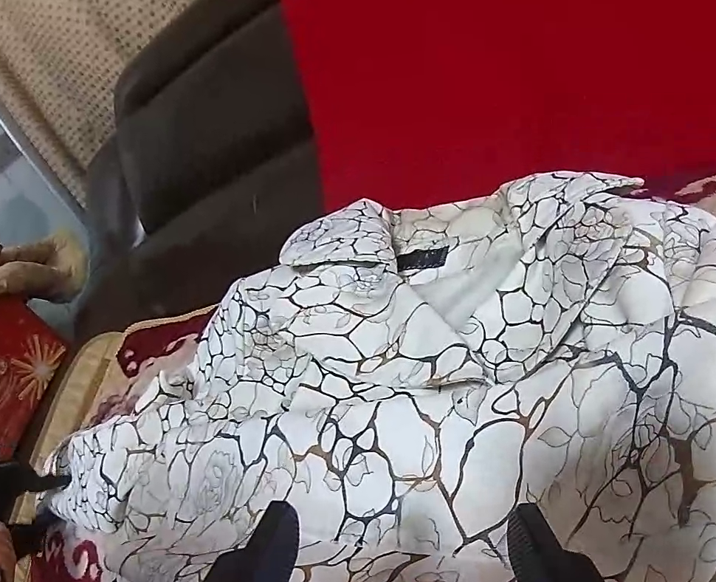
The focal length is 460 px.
<question>the spot at <710, 234> or the spot at <186, 87> nearer to camera</question>
<answer>The spot at <710, 234></answer>
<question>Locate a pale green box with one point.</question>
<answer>No pale green box visible</answer>
<question>Has the spot at <562, 320> got more than 40 cm of space between it and the camera? Reply YES or NO.</question>
<answer>NO</answer>
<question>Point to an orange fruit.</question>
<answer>Can't see any orange fruit</answer>
<question>What is the depth value of the jacket seen at <463, 401>?</question>
<answer>22.6 cm</answer>
